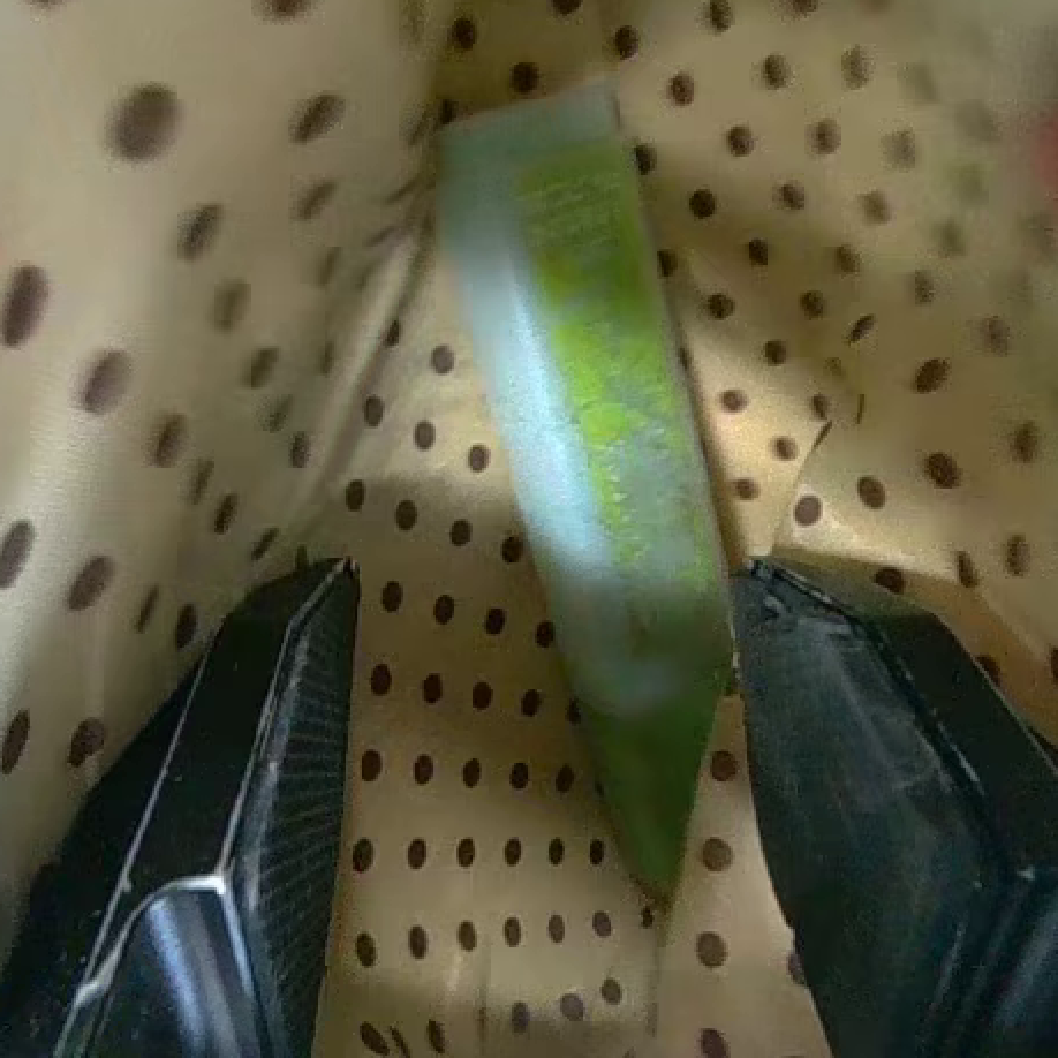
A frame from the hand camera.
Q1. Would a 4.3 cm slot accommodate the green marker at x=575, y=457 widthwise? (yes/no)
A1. Yes

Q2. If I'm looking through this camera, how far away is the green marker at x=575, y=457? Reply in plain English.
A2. The distance between the lens and the green marker at x=575, y=457 is 10.4 cm.

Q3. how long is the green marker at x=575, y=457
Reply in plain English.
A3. The estimate for the length of the green marker at x=575, y=457 is 7.9 cm.

